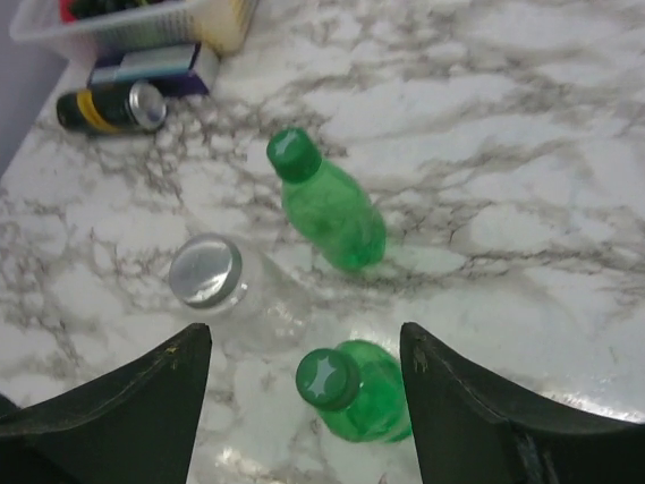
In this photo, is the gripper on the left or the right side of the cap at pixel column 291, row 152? right
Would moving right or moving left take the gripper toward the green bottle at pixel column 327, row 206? right
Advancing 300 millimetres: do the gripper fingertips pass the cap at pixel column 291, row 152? yes
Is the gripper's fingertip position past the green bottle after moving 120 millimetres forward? no
